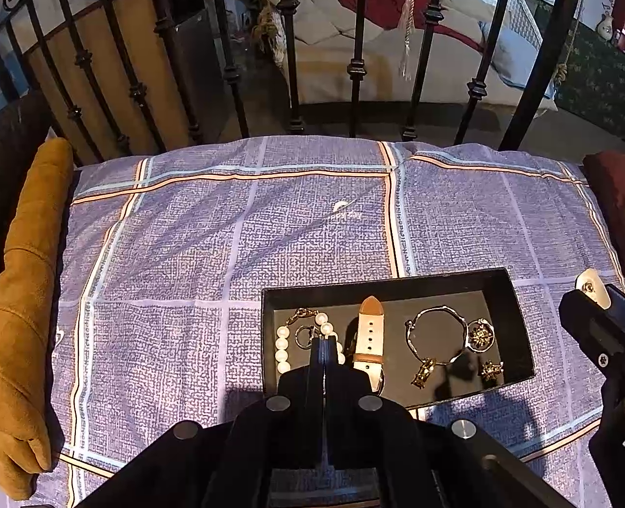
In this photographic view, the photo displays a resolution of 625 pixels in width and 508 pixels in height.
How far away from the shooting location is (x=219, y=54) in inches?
55.73

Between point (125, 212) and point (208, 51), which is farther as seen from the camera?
point (208, 51)

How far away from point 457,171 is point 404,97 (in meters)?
0.730

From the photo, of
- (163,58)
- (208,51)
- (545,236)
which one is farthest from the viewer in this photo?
(208,51)

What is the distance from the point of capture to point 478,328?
0.226m

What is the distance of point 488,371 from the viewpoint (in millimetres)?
202

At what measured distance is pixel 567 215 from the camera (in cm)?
27.8

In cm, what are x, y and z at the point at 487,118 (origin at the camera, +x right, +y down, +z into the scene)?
(89.9, -71.7, 124.5)

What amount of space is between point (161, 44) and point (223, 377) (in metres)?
0.579

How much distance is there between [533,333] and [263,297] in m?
0.246

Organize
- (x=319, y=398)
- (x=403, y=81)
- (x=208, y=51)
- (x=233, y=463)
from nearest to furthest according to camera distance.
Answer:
(x=233, y=463) < (x=319, y=398) < (x=403, y=81) < (x=208, y=51)

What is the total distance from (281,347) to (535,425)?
23.3 centimetres

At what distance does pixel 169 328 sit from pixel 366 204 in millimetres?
217

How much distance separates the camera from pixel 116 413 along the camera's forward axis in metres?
0.189

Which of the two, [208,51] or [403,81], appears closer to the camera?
[403,81]

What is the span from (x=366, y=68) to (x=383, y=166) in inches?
28.28

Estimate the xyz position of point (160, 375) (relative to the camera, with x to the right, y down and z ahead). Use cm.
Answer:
(-12.6, 9.8, 20.7)

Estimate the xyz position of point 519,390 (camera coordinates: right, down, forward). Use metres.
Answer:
(0.180, 0.117, 0.194)

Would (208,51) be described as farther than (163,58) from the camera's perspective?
Yes

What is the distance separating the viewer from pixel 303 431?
0.233 feet

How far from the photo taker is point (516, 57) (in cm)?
77.0

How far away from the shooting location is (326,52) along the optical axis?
85.2 centimetres

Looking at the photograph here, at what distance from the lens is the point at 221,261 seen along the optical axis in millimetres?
266
